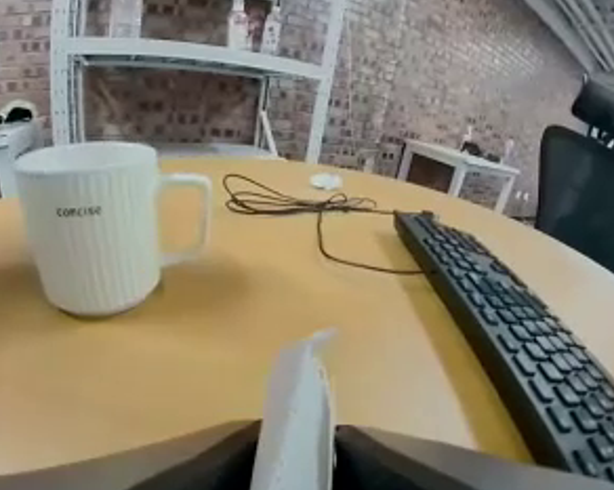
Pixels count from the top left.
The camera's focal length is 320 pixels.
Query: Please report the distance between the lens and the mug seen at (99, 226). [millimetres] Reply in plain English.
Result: The distance from the camera to the mug seen at (99, 226) is 163mm.
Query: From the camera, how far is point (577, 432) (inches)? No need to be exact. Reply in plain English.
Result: The depth of point (577, 432) is 5in.
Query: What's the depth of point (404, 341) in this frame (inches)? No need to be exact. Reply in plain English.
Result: Relative to the camera, point (404, 341) sits at a depth of 8in.
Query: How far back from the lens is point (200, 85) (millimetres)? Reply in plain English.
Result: Point (200, 85) is at a depth of 1498mm.
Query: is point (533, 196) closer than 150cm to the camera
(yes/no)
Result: No
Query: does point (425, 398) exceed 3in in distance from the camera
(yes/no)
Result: Yes
